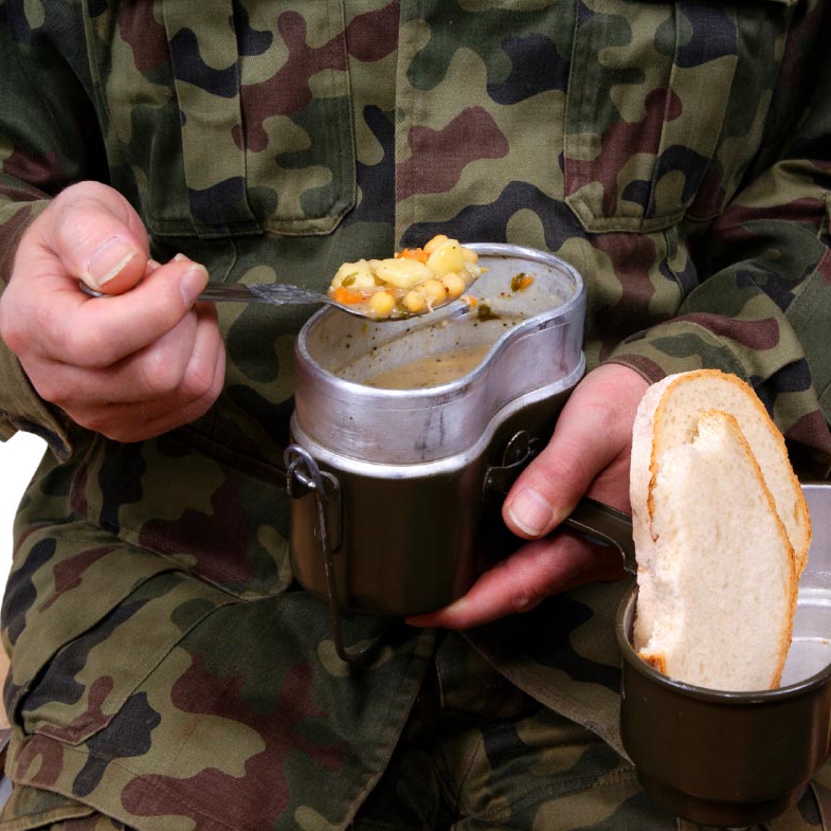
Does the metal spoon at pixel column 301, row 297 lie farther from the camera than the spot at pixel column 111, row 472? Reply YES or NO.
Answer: NO
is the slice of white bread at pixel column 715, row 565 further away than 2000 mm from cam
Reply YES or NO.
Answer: NO
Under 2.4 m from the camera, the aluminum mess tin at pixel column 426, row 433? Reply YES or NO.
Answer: YES
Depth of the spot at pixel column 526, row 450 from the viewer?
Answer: Somewhere near 104.5 cm.
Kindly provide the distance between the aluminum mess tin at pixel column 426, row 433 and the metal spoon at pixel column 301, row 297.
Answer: About 9.1 cm, straight-line.
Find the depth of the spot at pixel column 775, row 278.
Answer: Close to 124.0 cm.
